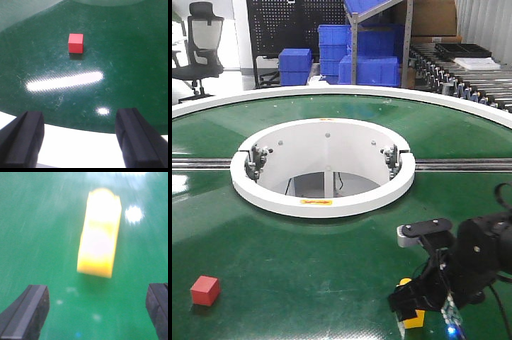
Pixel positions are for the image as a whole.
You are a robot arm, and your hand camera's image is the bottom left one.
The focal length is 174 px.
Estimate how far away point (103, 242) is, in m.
0.17
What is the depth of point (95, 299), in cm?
19.3
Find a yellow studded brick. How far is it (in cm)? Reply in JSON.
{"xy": [99, 235], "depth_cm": 17.2}
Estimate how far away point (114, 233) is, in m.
0.19
